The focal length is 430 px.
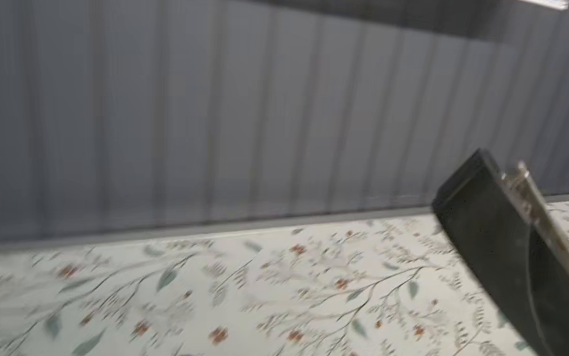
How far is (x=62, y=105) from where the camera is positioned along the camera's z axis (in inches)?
21.20

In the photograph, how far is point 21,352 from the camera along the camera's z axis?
18.44 inches

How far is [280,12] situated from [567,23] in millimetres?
469

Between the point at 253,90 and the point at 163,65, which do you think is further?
the point at 253,90

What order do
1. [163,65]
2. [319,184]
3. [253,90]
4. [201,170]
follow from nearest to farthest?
1. [163,65]
2. [253,90]
3. [201,170]
4. [319,184]

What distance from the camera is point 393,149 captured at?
0.659m

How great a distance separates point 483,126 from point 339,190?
265 millimetres

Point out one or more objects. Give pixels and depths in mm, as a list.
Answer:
- stapler [564, 300]: 117 mm

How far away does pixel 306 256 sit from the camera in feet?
1.915

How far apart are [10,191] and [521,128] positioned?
2.342 ft

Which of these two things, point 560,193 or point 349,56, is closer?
point 349,56

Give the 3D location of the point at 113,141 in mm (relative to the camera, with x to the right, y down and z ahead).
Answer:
(-182, -43, 570)

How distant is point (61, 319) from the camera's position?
497mm

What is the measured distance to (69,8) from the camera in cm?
49.0

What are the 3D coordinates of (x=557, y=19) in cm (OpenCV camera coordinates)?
(43.4, -23.8, 59.3)

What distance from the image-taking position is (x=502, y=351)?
473 millimetres

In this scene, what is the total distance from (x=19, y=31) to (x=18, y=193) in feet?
0.566

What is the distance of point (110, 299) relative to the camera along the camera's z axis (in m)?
0.518
